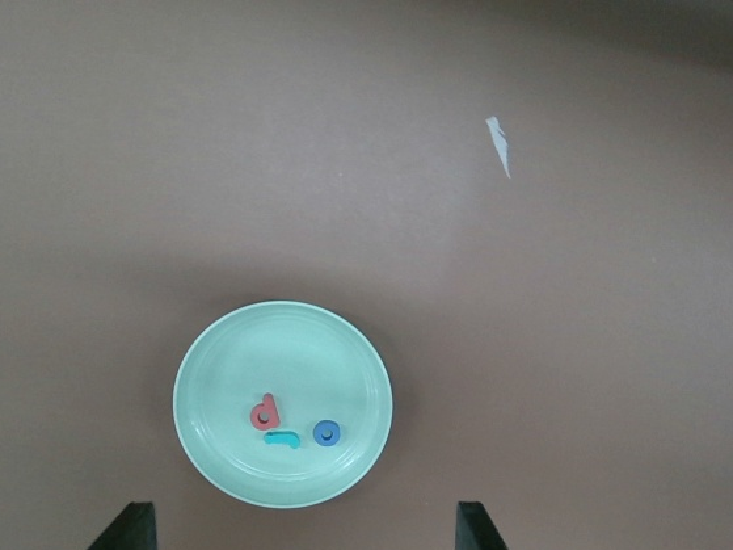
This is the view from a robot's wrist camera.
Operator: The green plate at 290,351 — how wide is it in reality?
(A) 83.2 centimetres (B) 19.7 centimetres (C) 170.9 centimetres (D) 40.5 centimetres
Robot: B
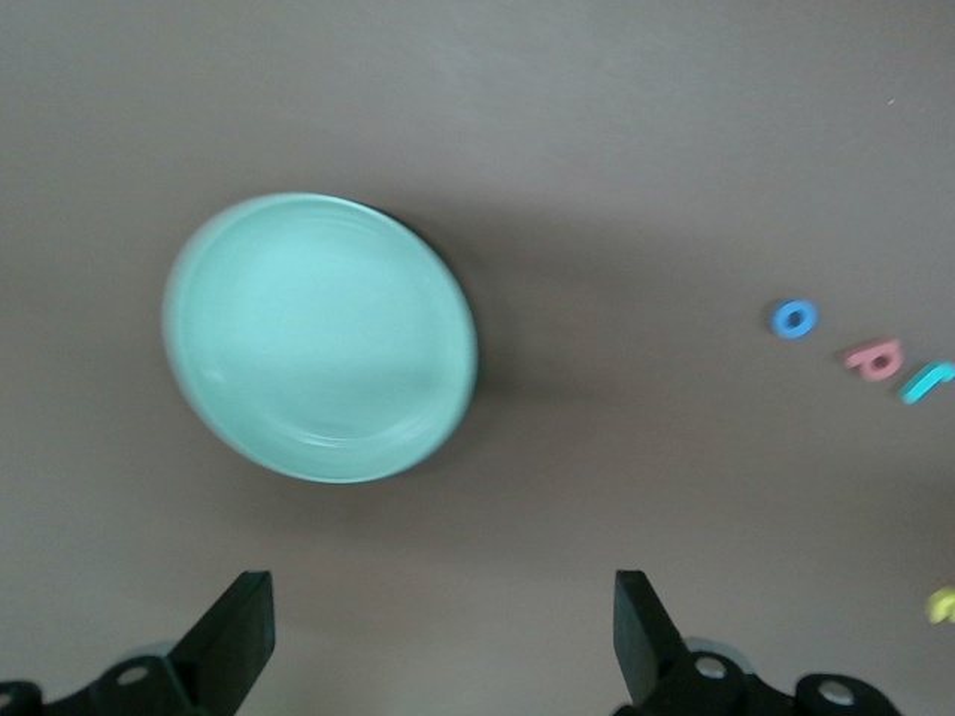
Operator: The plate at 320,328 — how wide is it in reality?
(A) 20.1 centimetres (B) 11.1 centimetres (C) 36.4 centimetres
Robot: A
